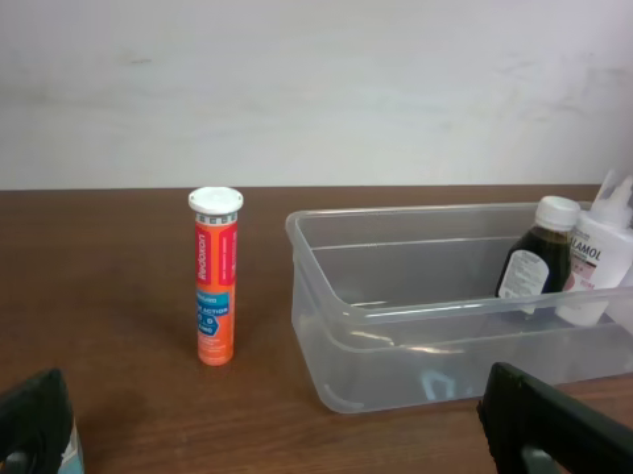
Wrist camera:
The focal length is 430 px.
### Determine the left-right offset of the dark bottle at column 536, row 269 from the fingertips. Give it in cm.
right 22.1 cm

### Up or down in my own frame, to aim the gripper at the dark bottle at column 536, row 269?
down

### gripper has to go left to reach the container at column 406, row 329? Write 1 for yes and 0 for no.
0

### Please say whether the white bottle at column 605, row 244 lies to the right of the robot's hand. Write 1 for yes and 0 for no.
1

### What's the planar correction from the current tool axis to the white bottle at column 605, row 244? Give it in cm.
right 27.7 cm; down 9.2 cm

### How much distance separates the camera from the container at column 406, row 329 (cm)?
25.9 cm

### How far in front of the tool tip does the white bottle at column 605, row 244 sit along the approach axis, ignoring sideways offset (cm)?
25.3 cm

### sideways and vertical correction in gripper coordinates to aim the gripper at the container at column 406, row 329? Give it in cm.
right 7.7 cm; down 9.2 cm

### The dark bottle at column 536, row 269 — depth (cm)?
36.8 cm

